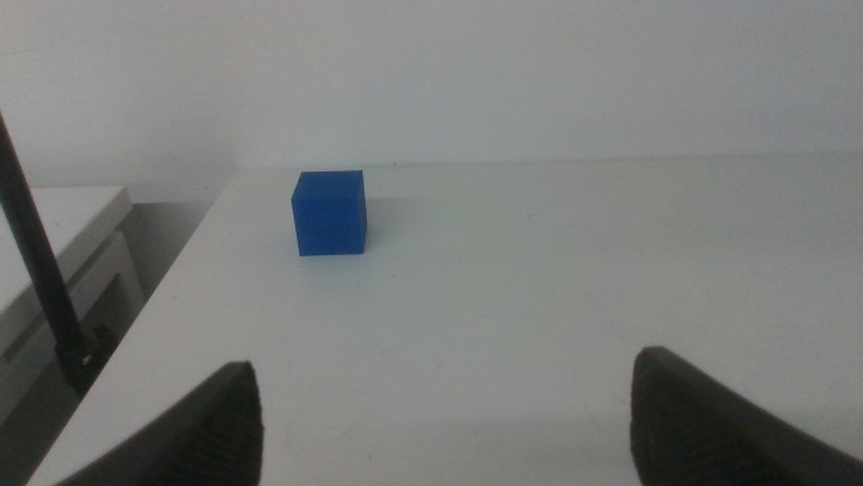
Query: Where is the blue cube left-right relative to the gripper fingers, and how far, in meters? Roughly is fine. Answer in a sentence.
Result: The side-to-side move that centers the gripper on the blue cube is 0.08m to the left.
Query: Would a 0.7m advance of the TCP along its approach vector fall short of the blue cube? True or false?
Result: false
